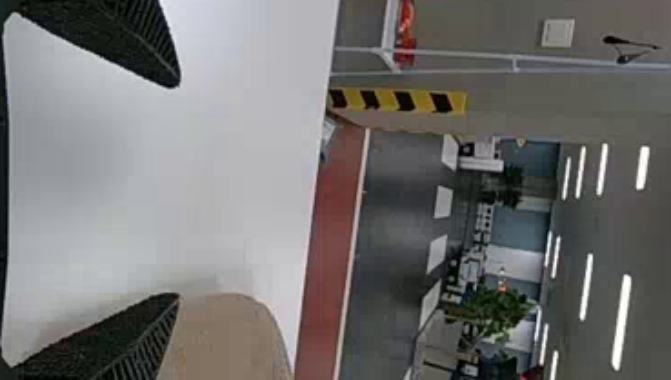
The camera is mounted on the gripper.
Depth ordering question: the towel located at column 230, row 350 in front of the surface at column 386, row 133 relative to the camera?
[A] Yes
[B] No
A
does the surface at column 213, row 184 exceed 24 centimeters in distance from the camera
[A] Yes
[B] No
A
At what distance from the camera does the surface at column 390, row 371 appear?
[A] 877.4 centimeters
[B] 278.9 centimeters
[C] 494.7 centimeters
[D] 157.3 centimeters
C
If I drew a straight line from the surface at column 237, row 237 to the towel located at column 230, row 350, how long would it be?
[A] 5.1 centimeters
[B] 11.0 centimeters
B
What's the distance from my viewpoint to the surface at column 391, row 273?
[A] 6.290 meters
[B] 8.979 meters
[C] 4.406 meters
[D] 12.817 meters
C
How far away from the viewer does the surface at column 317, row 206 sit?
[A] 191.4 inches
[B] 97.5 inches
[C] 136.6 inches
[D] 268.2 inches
B
